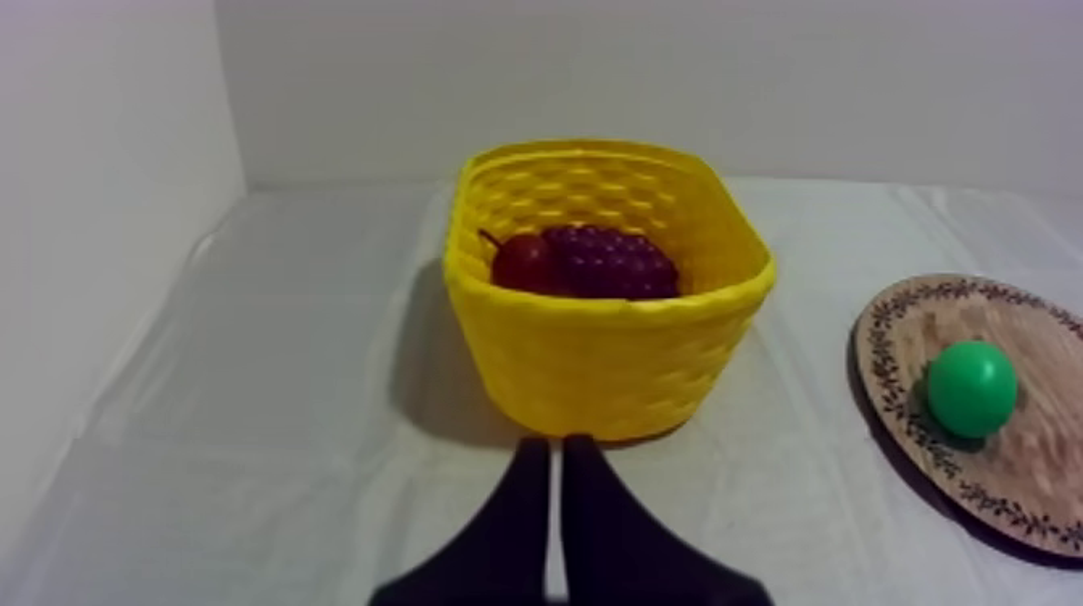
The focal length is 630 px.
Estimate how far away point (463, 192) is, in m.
0.436
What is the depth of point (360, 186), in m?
0.716
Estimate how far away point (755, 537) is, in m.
0.314
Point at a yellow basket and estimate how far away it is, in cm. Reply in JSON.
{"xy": [600, 366], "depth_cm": 32.9}
